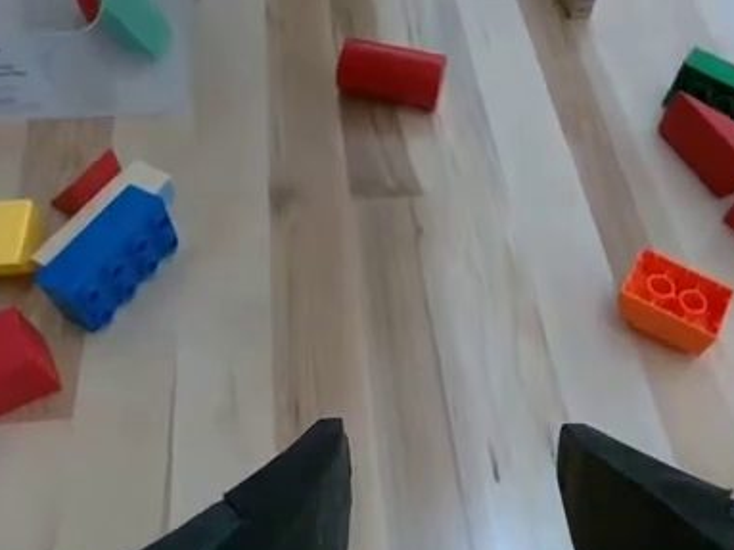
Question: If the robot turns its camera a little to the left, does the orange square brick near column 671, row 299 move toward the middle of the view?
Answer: No

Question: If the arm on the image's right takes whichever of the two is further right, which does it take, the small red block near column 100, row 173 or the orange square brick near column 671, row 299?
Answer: The orange square brick

